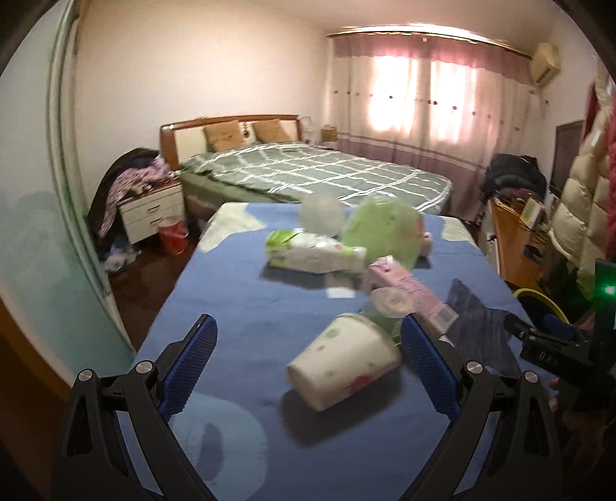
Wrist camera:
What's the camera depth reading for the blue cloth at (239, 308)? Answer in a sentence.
The distance between the lens and the blue cloth at (239, 308) is 30.4 cm.

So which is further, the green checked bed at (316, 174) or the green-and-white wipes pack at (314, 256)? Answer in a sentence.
Looking at the green checked bed at (316, 174) and the green-and-white wipes pack at (314, 256), the one further back is the green checked bed.

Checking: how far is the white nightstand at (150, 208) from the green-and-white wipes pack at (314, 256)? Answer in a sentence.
Measured point to point, the white nightstand at (150, 208) and the green-and-white wipes pack at (314, 256) are 186.5 cm apart.

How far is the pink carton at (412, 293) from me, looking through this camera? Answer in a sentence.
The camera depth at the pink carton at (412, 293) is 24.7 cm.

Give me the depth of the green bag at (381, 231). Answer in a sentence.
The camera sees the green bag at (381, 231) at a depth of 37.0 cm.

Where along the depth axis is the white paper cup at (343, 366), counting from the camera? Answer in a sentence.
In camera coordinates, the white paper cup at (343, 366) has a depth of 18.3 cm.

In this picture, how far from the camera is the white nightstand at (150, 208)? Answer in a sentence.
The camera sees the white nightstand at (150, 208) at a depth of 163.5 cm.

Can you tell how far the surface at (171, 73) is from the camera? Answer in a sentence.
From the lens, the surface at (171, 73) is about 154.0 cm away.

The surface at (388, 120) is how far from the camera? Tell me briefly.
The depth of the surface at (388, 120) is 282.0 cm.

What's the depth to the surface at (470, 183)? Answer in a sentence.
The distance from the camera to the surface at (470, 183) is 235.8 cm.

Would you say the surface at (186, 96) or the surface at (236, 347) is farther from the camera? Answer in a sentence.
For the surface at (186, 96) versus the surface at (236, 347), the deeper object is the surface at (186, 96).

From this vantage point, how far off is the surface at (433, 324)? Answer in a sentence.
Looking through the camera, the surface at (433, 324) is about 21.4 cm away.

